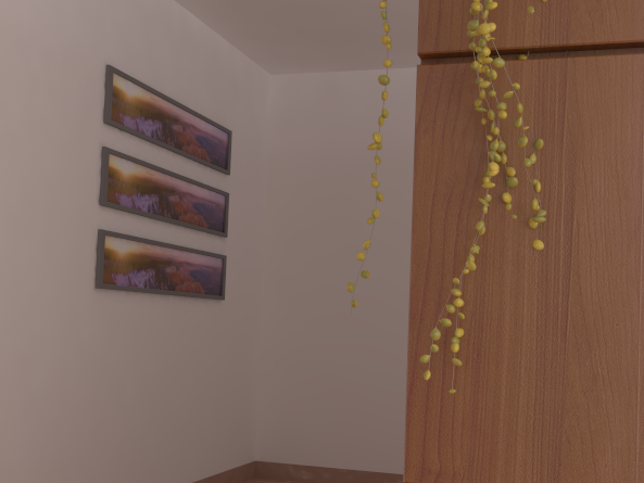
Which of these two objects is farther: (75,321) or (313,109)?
(313,109)

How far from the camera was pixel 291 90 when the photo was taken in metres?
6.01

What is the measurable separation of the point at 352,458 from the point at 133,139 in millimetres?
2459

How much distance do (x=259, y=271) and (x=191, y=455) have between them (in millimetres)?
1354

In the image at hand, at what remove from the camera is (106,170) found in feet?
13.3

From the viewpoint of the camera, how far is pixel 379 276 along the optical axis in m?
5.75

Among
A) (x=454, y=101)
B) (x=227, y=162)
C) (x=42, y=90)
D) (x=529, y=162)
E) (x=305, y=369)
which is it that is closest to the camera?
(x=529, y=162)

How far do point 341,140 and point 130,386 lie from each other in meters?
2.27

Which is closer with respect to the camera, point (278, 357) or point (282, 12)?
point (282, 12)

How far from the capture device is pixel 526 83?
887 mm

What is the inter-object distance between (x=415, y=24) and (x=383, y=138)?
969mm

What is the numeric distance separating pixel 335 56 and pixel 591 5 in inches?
190

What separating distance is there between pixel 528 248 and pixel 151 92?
12.4 feet

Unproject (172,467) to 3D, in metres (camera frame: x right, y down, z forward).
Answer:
(-0.74, 1.12, 4.71)

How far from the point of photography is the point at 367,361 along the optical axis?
5.72 metres

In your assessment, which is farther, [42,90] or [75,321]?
[75,321]

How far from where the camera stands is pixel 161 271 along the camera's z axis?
4566mm

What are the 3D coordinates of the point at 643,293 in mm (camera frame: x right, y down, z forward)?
(275, 45, 842)

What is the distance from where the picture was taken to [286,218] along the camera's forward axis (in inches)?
234

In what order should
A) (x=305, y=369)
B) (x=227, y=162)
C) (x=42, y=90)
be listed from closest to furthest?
(x=42, y=90) < (x=227, y=162) < (x=305, y=369)

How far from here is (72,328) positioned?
150 inches

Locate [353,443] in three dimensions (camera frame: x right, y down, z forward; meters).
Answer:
(0.19, 1.20, 5.69)

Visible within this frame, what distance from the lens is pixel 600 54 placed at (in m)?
0.89
